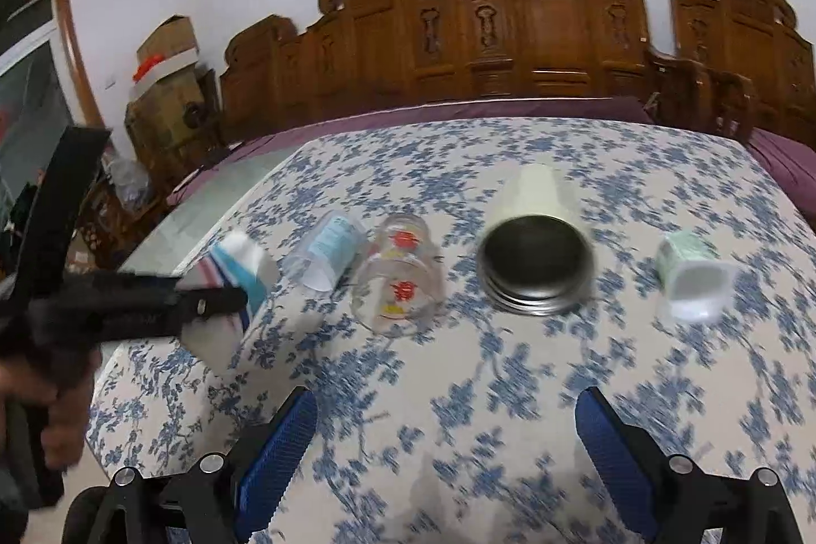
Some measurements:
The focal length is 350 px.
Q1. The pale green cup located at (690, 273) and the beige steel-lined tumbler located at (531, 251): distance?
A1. 13.1 cm

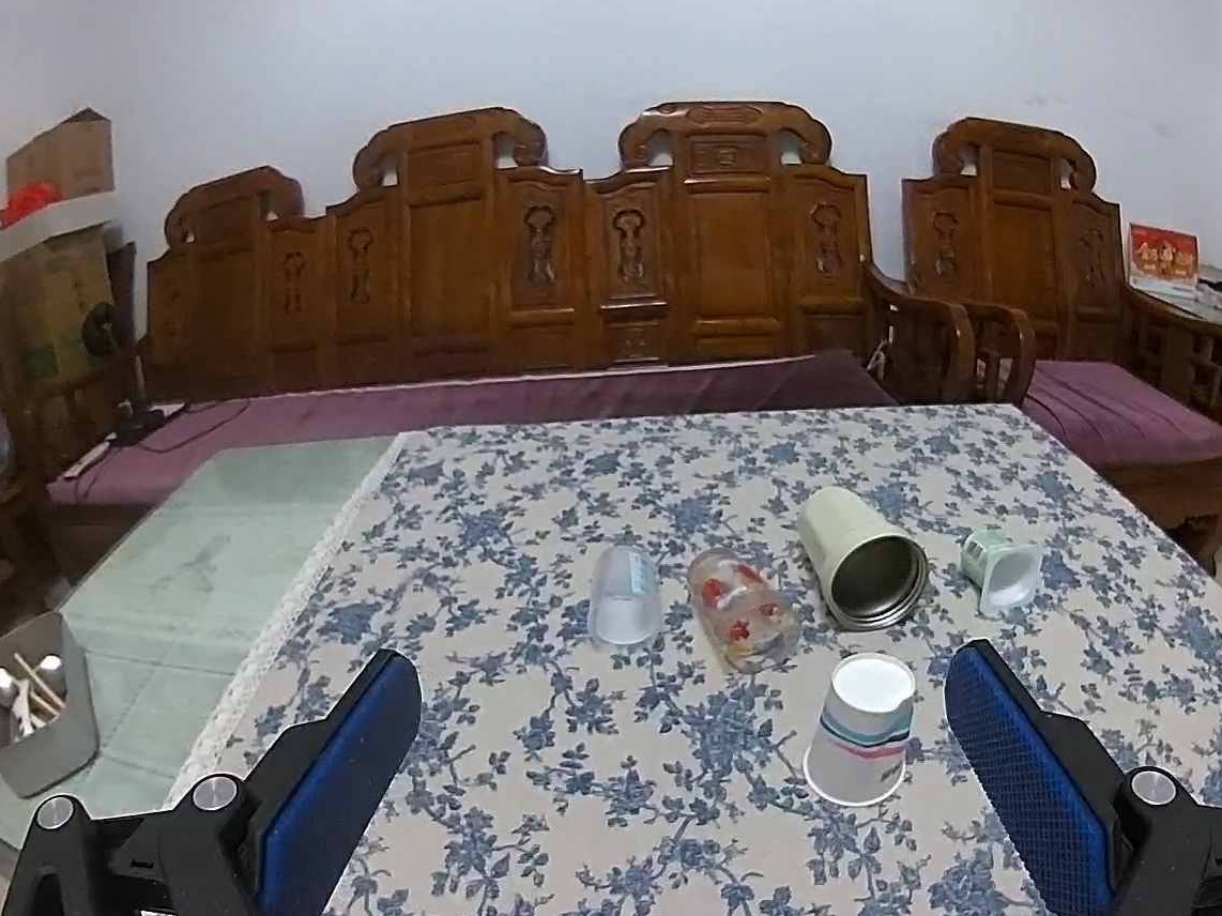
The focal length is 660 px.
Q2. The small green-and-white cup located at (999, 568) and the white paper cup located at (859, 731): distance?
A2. 26.4 cm

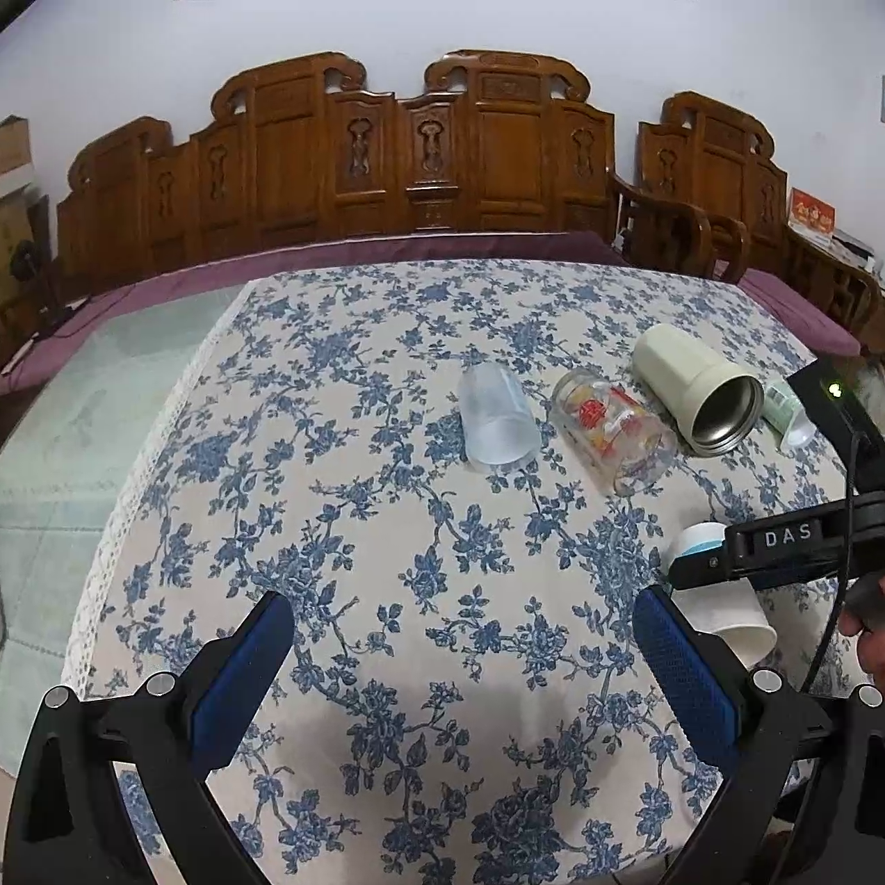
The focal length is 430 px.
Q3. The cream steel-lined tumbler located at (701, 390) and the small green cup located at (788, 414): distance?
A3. 15.2 cm

